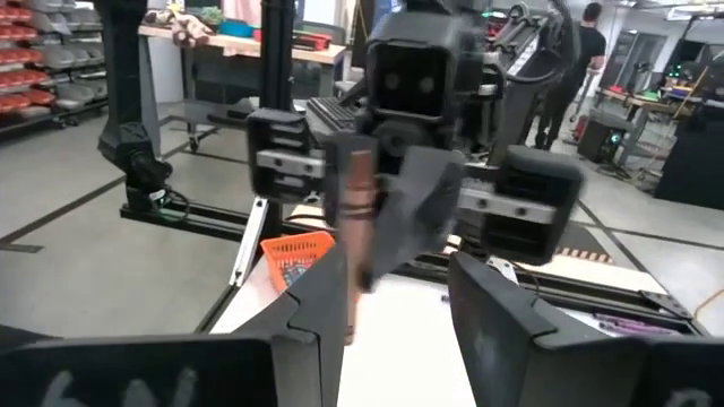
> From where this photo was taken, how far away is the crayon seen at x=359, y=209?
Roughly 0.15 m.
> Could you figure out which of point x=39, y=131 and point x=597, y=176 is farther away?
Point x=597, y=176 is more distant.
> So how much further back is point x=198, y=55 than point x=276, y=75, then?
Estimated 2.27 m.
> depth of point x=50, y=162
Roughly 2.62 m.
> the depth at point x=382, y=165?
Depth: 0.22 m.
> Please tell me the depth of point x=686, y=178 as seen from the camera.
Estimated at 3.81 m.
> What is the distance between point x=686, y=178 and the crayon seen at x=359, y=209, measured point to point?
Looks like 4.96 m.
